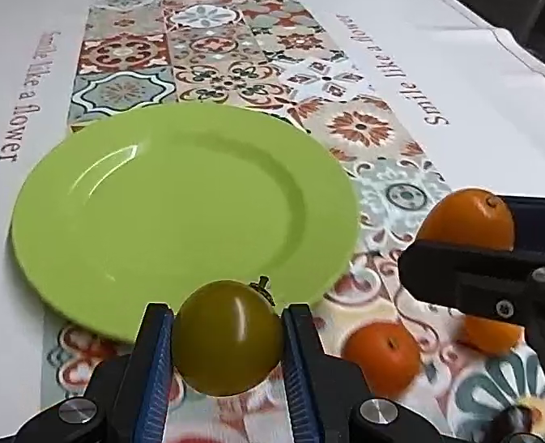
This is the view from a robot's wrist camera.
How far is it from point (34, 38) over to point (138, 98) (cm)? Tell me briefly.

Point (34, 38) and point (138, 98) are 22.1 centimetres apart.

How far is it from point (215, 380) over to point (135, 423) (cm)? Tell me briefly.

Point (215, 380) and point (135, 423) are 3.4 centimetres apart.

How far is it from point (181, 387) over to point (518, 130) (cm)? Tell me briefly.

Point (181, 387) and point (518, 130) are 39.5 centimetres apart.

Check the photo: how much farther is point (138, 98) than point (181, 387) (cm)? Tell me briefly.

The distance from the camera to point (138, 98) exceeds that to point (181, 387) by 19.2 centimetres.

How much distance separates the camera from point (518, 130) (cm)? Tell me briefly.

The range from the camera to point (518, 130) is 44.6 centimetres.

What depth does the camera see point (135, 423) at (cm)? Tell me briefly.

Relative to the camera, point (135, 423) sits at a depth of 8.0 centimetres.

